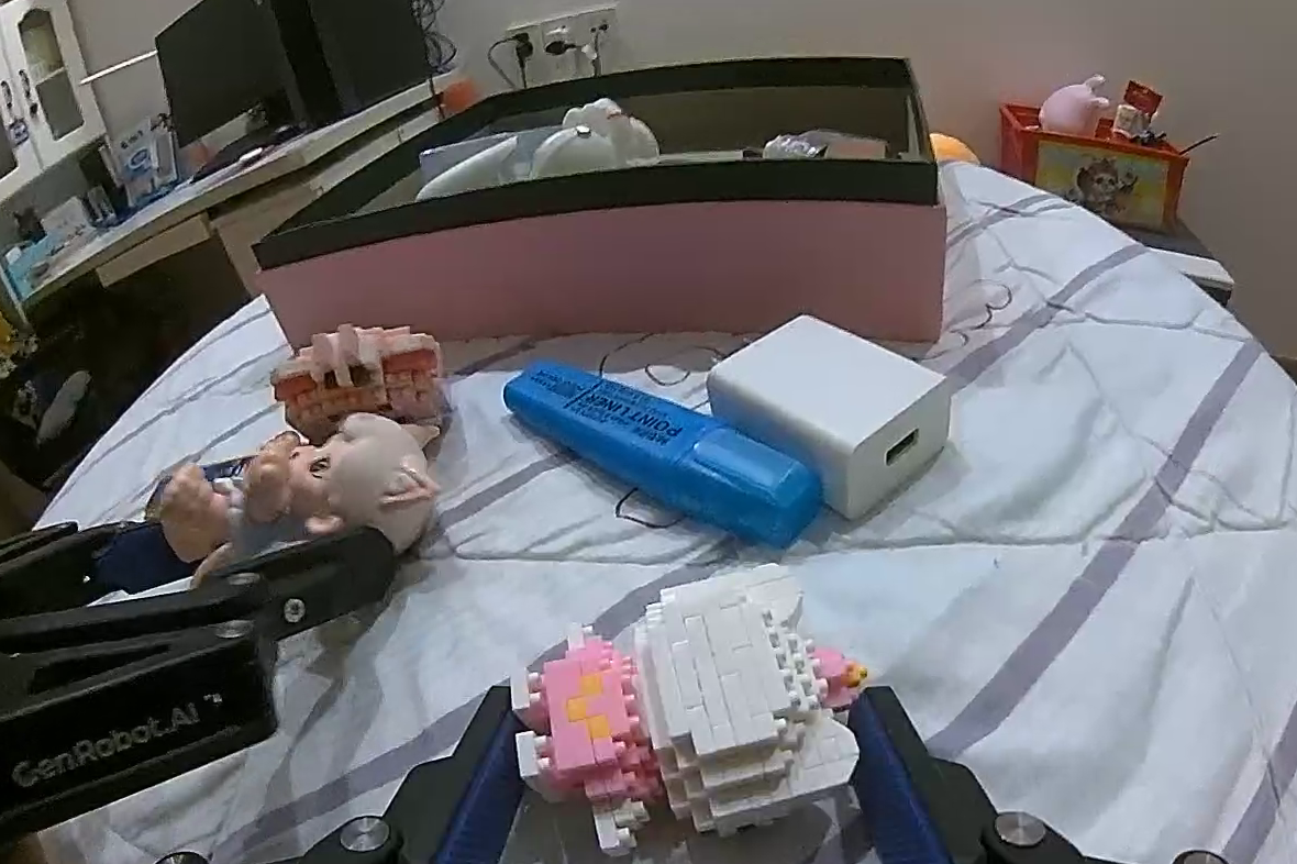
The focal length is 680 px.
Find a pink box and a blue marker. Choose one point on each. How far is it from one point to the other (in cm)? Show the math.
Pink box: pixel (613, 264), depth ≈ 20.6 cm
Blue marker: pixel (668, 461), depth ≈ 15.5 cm
Difference across the image ≈ 7.3 cm
Depth difference = 20.6 - 15.5 = 5.1 cm
Distance = sqrt(difference across the image^2 + depth difference^2) = sqrt(7.3^2 + 5.1^2) = 8.9 cm
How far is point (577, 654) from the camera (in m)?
0.111
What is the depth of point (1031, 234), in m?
0.239
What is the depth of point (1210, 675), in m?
0.103
